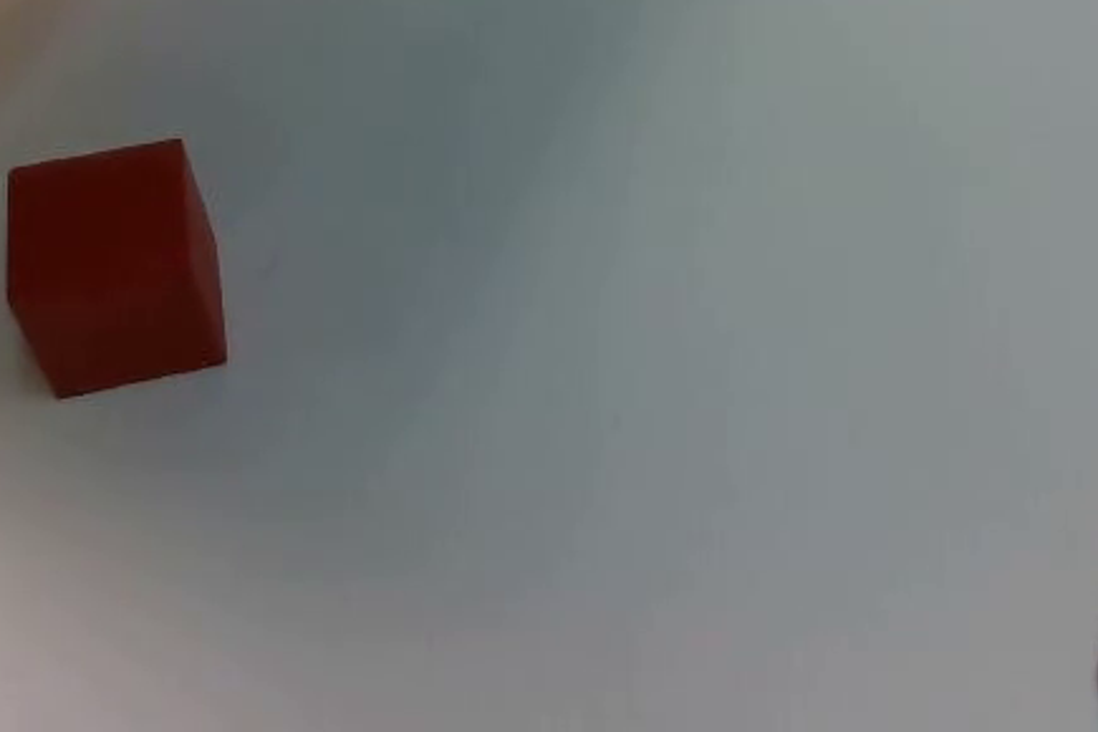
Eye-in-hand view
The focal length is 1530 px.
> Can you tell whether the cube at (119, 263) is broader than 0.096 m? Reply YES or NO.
NO
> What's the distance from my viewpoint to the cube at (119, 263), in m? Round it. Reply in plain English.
0.42 m or so.
